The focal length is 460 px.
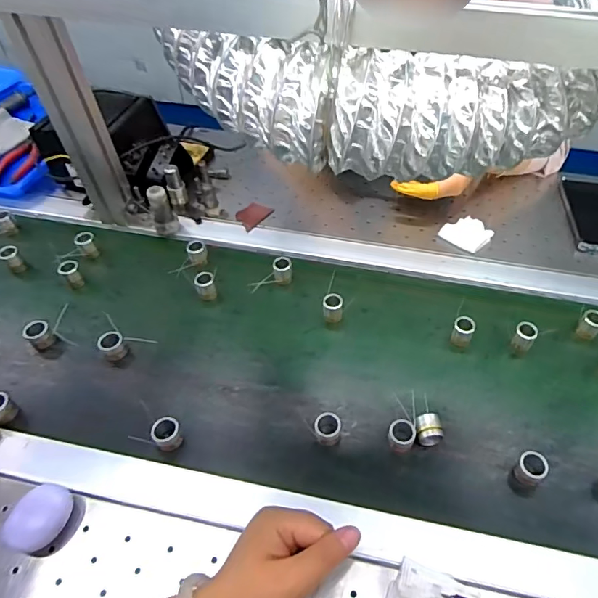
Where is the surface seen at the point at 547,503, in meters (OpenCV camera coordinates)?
(0.232, 0.190, 0.413)

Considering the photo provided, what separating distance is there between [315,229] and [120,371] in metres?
0.310

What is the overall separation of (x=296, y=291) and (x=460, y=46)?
17.70 inches

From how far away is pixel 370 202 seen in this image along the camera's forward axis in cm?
69.3

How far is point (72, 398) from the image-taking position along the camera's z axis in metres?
0.523

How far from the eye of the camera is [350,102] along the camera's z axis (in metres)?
0.259

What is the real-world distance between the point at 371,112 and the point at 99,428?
41.5 cm

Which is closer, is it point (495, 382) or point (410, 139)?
point (410, 139)

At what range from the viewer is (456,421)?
460 mm

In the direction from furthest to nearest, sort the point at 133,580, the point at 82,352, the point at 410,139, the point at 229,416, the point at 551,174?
the point at 551,174, the point at 82,352, the point at 229,416, the point at 133,580, the point at 410,139

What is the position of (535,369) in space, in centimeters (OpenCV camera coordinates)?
(26.8, 7.9, 49.8)

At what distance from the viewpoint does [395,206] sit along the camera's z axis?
683 millimetres

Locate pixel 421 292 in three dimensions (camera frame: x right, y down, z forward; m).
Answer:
(0.155, -0.008, 0.563)

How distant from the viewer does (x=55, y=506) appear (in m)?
0.428

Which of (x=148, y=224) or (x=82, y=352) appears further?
(x=148, y=224)

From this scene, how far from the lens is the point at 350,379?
19.92 inches

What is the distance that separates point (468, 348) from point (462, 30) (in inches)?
18.66

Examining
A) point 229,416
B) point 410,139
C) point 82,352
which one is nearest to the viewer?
point 410,139

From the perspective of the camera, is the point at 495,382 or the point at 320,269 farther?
the point at 320,269

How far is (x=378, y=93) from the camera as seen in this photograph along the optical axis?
0.846 ft

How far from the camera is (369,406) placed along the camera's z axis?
48.1cm

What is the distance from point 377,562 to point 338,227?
16.56 inches

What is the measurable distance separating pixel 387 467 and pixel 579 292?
1.159 ft
